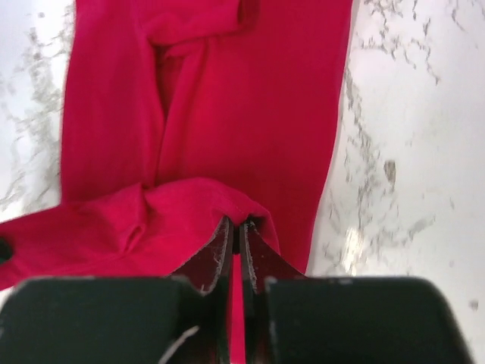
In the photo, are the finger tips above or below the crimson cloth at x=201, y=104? Below
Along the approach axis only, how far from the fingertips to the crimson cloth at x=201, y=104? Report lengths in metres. 0.098 m
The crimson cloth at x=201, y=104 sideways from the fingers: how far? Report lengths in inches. Left 1.0 in
